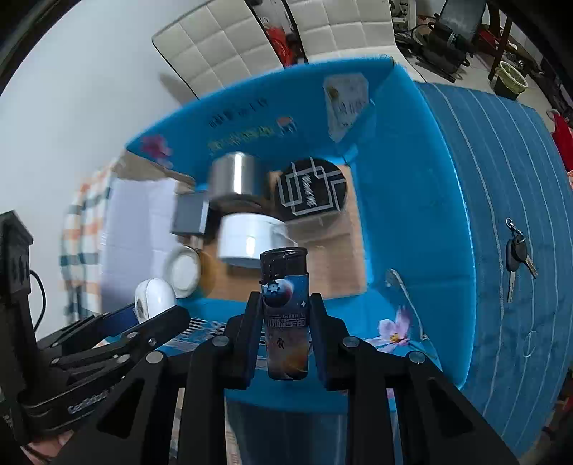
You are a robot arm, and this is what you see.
Input: When you look at this picture and think about how far things are from the camera, which would you say is nearer, the surface at <319, 88> or the surface at <312, 419>?
Output: The surface at <319, 88>.
Input: Which one is farther, camera-wise: the surface at <206, 139> or the surface at <161, 238>?
Output: The surface at <161, 238>.
Input: For this image, determine the depth of the surface at <159, 232>. Use mm. Roughly is fine. Don't use digits.
Output: Two hundred fifty-seven millimetres.
Input: Could you estimate how far the surface at <107, 270> is from the camera in mm? Roughly is fine. Don't use digits.
Output: One hundred ninety-five millimetres.
Input: What's the z-distance of the surface at <127, 224> from the camera in mm? Roughly is fine. Don't use digits.
Output: Two hundred twenty-three millimetres.
